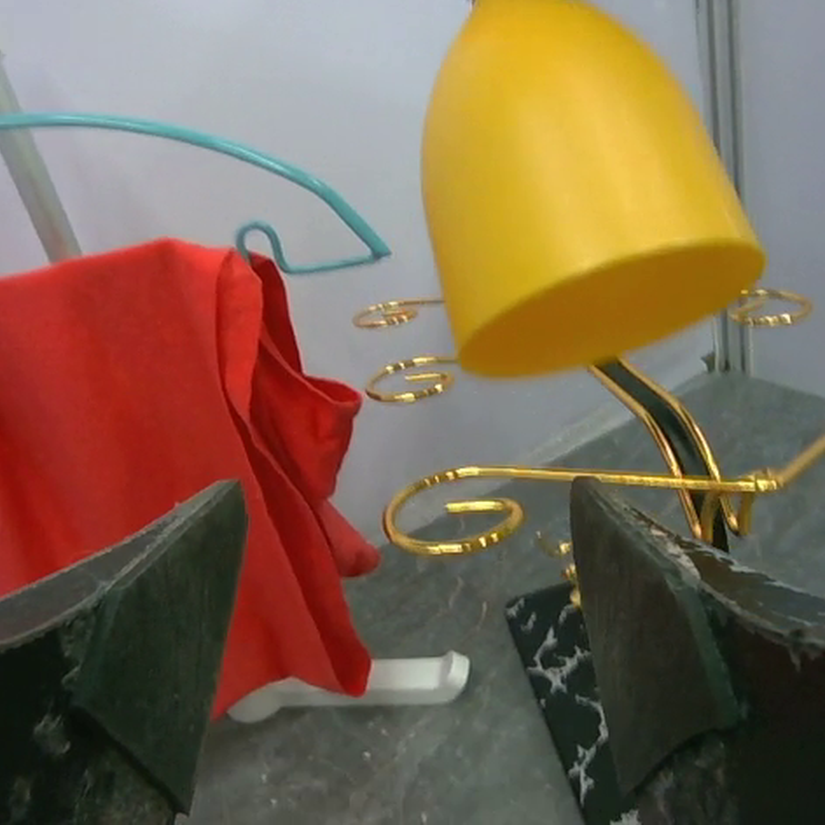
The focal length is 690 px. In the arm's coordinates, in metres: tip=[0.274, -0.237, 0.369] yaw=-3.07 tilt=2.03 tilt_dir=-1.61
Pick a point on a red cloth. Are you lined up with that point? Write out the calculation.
Red cloth: at (34, 413)
Going straight down, the gripper lands: below the image
Gap right in the image: about -0.222 m
Gap up in the image: about 0.217 m
Image right, in the arm's axes = (cos(yaw), sin(yaw)) = (cos(-3.07), sin(-3.07)) = (-0.997, -0.072)
Image up, in the arm's axes = (-sin(yaw), cos(yaw)) = (0.072, -0.997)
Move = gap right * image right + gap up * image up = -0.222 * (-0.997, -0.072) + 0.217 * (0.072, -0.997) = (0.237, -0.200) m
New position = tip + move = (0.274, -0.237) + (0.237, -0.200) = (0.511, -0.437) m
Distance to move = sqrt(0.237^2 + (-0.200)^2) = 0.310 m
Lined up (within 0.02 m)? 0.310 >= 0.02, so no
